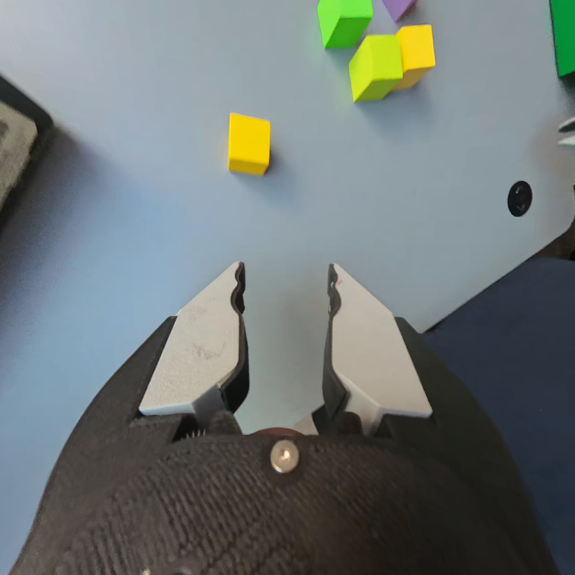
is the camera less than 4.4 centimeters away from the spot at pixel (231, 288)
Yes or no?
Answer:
No
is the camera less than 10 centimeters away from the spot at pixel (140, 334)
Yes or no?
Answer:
No
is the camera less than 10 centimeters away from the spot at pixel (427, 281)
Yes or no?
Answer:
No
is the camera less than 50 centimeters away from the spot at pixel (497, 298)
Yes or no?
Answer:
Yes
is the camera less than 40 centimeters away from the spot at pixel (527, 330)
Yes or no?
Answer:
Yes
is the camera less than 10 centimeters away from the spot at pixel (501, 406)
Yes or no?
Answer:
No
